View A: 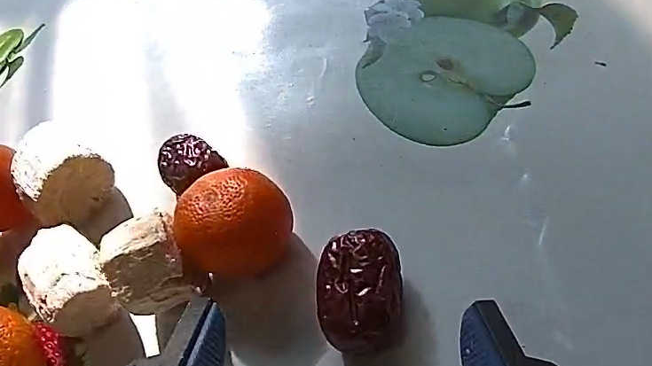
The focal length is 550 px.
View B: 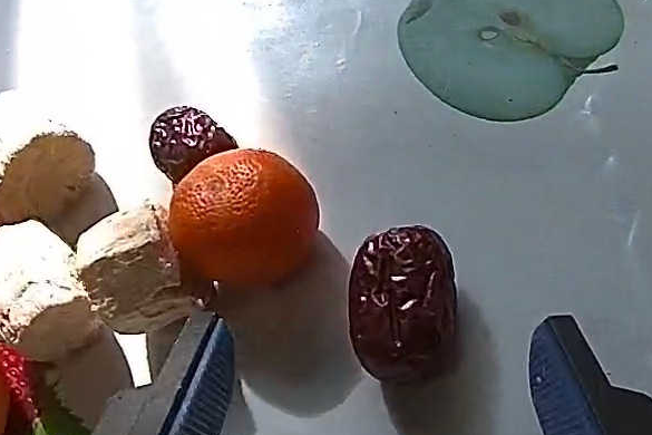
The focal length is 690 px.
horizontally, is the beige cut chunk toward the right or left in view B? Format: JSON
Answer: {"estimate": "left"}
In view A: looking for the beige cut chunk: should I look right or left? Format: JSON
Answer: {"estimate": "left"}
